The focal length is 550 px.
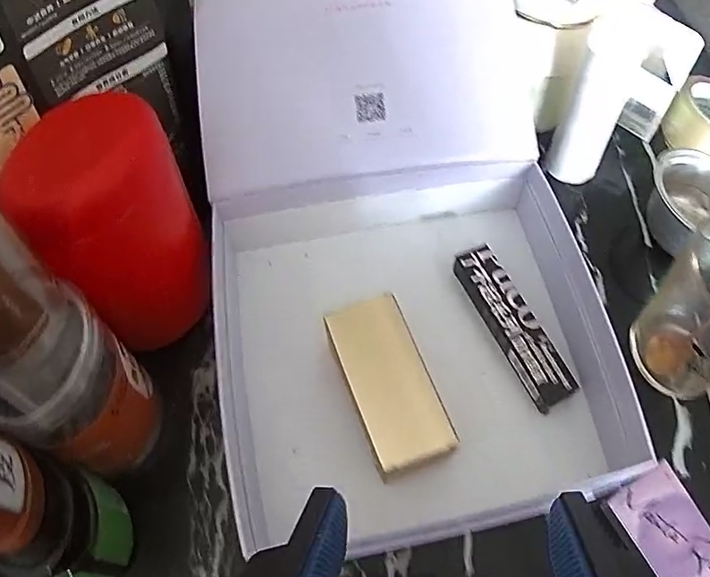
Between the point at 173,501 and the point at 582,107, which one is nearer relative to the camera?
the point at 173,501

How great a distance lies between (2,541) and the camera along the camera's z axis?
20.5 cm

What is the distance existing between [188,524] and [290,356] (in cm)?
12.5

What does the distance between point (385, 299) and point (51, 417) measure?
199 mm

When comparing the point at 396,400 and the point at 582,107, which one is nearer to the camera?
the point at 396,400

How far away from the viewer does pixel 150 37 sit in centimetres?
31.3

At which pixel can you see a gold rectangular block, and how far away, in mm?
(389,395), 295 mm

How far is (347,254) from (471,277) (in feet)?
0.298

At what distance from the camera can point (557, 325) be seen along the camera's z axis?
0.354 m

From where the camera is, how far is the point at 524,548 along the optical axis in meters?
0.283

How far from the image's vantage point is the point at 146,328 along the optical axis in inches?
13.15

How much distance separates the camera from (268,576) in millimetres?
84

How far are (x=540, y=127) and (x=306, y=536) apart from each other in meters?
0.427

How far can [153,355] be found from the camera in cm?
36.1

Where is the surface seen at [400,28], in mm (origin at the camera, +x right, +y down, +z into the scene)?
(25, -180, 348)

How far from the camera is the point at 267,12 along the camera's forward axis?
0.344 metres

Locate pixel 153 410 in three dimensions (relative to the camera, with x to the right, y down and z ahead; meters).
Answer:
(-0.127, 0.071, 0.320)

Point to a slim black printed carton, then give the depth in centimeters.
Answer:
[514, 328], 33.4 centimeters

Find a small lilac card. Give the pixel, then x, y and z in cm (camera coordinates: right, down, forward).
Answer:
(669, 538), at (18.5, 14.7, 26.2)

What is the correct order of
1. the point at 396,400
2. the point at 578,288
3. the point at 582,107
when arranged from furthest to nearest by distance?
the point at 582,107, the point at 578,288, the point at 396,400
